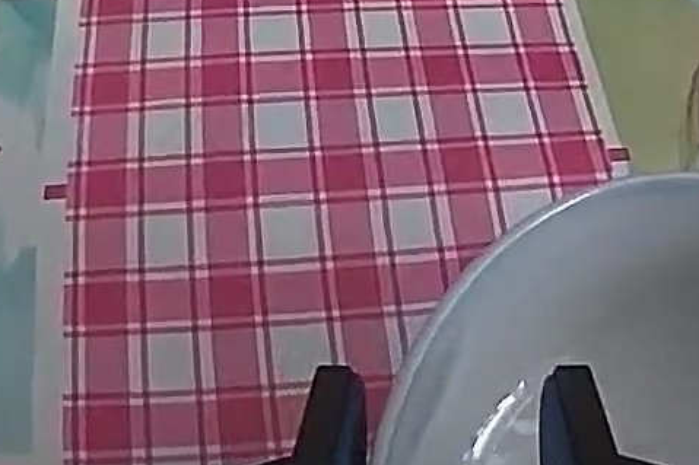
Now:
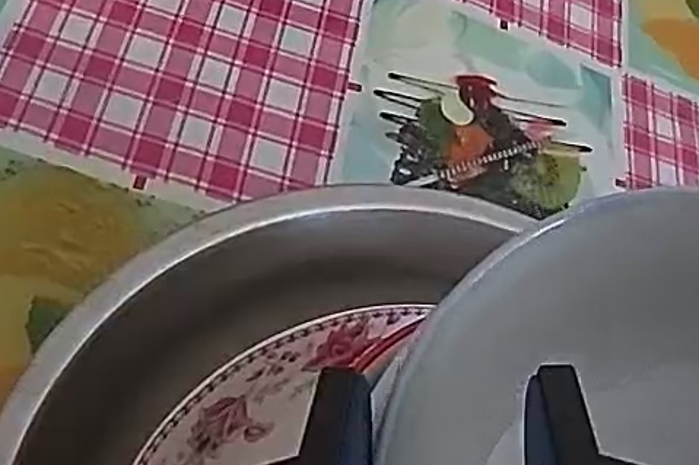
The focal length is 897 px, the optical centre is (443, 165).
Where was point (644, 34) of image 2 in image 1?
out of view
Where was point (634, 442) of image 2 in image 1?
out of view
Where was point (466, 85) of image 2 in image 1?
out of view
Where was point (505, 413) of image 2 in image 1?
out of view
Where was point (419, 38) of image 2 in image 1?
out of view
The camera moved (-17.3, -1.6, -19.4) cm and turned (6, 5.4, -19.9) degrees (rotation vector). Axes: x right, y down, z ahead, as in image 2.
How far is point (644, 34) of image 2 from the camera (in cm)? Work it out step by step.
Same point in image 1: out of view, so can't triangulate
Estimated depth: about 42.0 cm
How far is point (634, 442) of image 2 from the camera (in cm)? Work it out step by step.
Same point in image 1: out of view, so can't triangulate
Estimated depth: about 14.9 cm
